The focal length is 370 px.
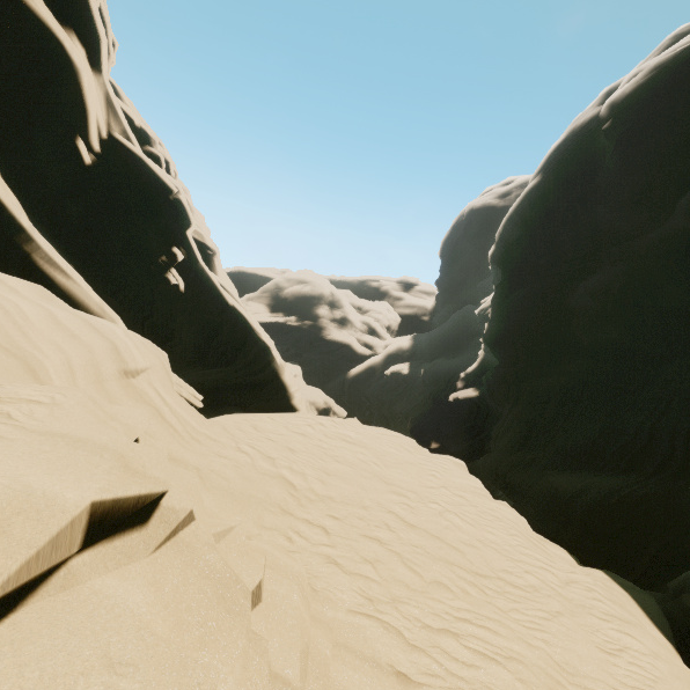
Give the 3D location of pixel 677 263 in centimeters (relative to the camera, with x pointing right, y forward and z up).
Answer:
(1656, 1886, 404)

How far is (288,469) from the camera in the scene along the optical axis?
776cm

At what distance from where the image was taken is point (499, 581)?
661 cm

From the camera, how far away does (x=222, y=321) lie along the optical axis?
58.3ft

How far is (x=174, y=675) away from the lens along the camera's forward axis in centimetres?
157

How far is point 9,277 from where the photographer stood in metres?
7.00

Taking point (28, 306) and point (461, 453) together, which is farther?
point (461, 453)

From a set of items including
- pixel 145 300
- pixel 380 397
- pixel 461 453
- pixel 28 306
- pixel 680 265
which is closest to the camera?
pixel 28 306

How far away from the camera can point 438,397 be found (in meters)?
48.8

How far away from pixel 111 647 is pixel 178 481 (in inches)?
63.3

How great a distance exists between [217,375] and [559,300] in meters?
25.1

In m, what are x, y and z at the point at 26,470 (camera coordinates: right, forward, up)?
(-1.79, 2.03, -0.71)

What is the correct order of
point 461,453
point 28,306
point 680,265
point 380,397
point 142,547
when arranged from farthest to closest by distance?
1. point 380,397
2. point 461,453
3. point 680,265
4. point 28,306
5. point 142,547

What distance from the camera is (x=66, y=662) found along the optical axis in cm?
147

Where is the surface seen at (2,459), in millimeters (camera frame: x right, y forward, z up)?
(-1945, 2056, -650)

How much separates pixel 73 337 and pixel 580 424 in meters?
25.6

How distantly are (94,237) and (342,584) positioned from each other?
12.5 metres

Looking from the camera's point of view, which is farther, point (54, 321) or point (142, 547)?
point (54, 321)

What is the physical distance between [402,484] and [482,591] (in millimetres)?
3366

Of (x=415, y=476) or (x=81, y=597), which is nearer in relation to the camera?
(x=81, y=597)

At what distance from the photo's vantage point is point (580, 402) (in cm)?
2414

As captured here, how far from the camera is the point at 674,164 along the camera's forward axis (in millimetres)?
20931

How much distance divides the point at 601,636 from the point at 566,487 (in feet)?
50.9
